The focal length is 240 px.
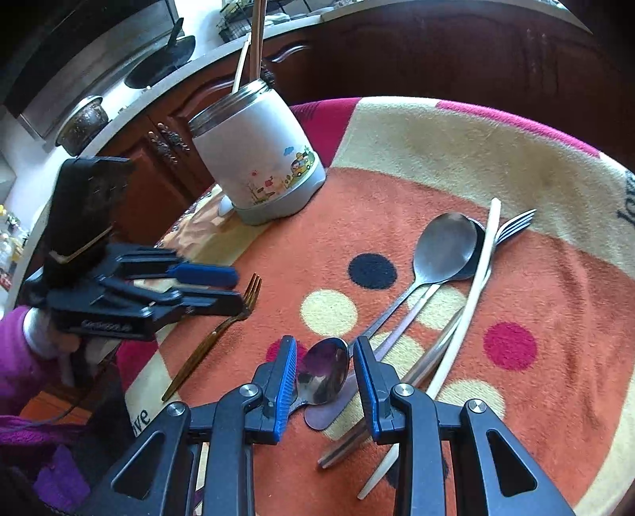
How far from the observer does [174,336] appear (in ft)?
0.67

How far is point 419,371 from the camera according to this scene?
0.363 ft

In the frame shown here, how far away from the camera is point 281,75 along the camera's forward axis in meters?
0.66

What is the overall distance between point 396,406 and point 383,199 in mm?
162

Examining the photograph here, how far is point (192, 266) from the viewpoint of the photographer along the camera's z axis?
0.18 m

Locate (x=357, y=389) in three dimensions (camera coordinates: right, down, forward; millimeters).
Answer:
(21, 59, 123)

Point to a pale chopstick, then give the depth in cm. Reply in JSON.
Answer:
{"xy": [476, 286], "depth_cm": 11.2}

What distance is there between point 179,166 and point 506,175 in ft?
2.69

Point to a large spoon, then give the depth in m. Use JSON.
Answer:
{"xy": [445, 246], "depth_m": 0.139}

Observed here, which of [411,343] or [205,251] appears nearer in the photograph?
[411,343]

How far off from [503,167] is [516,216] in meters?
0.04

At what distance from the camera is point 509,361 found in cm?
9.7

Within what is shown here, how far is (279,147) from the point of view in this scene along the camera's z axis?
183 millimetres

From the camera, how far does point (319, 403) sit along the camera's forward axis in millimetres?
121

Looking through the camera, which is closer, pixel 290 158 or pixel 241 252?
pixel 290 158

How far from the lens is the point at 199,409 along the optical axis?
0.07m

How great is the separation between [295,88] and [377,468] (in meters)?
1.05

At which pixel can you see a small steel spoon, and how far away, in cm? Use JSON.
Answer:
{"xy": [326, 369], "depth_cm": 11.5}

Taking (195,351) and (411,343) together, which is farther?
(195,351)

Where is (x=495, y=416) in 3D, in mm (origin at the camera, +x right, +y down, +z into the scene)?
(59, 46, 57)

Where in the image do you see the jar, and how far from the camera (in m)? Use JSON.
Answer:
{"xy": [258, 159], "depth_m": 0.182}

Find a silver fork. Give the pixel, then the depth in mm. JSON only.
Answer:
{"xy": [516, 224], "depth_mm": 122}
